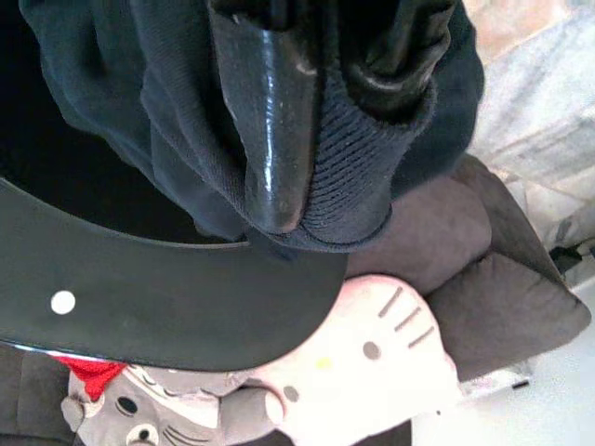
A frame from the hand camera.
- Can you tell how far point (452, 259) is from the camera? Answer in cm. Just the number.
= 68.6
- Estimate depth: point (563, 215). Answer in cm. Just the number.
= 113.7
- Checking: how far is point (440, 279) from my camera right now? Answer in cm. Just the number.
= 71.5
- what is distance of point (136, 294) to the camera
Answer in cm. Just the number.
= 32.1
- Relative to the camera, is point (430, 358) farther off than point (587, 88)?
= no
